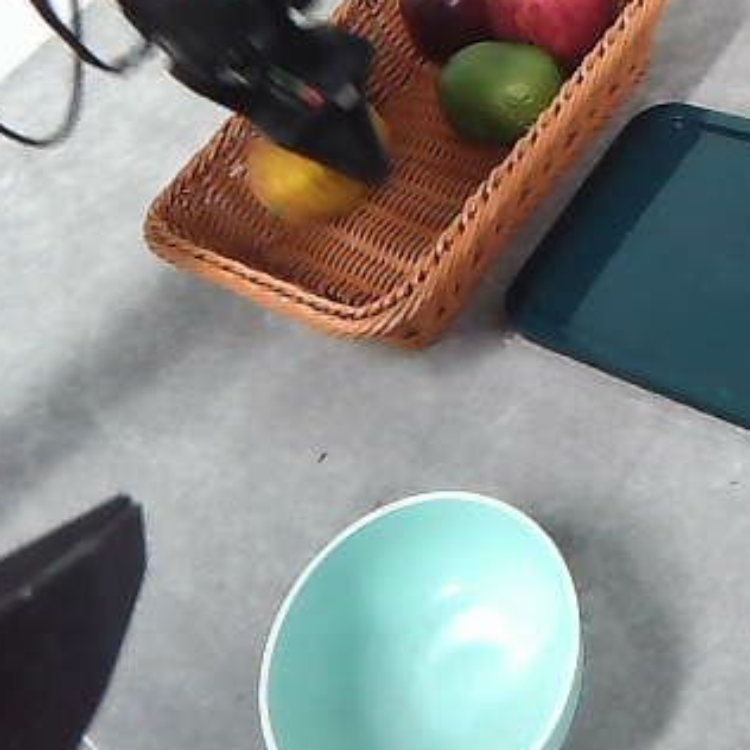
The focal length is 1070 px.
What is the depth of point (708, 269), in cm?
51.2
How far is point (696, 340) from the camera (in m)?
0.489
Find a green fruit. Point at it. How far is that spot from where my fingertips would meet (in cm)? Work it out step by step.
Where the fingertips would meet: at (545, 527), depth ~ 12.3 cm
Green fruit: at (499, 84), depth ~ 55.7 cm
Forward = object depth - fingertip depth = 55.7 - 12.3 = 43.4 cm
Right of the fingertips ~ -2.0 cm
Down from the fingertips ~ -12.7 cm
Straight-line distance = sqrt(forward**2 + right**2 + down**2) = sqrt(43.4**2 + (-2.0)**2 + (-12.7)**2) = 45.3 cm
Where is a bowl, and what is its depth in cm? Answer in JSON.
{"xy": [418, 677], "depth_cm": 42.7}
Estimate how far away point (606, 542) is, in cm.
44.7
